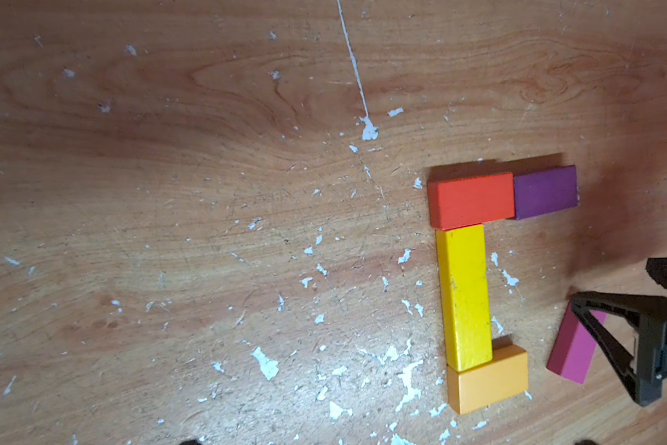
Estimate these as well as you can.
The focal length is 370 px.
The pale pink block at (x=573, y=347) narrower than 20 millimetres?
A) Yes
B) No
B) No

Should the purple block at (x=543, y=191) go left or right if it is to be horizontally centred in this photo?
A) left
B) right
A) left

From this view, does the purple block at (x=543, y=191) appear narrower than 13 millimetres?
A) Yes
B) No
B) No

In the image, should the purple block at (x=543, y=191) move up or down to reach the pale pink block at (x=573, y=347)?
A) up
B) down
B) down

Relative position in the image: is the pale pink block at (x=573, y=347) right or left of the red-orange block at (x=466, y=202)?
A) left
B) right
B) right

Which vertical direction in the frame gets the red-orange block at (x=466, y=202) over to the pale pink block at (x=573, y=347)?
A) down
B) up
A) down

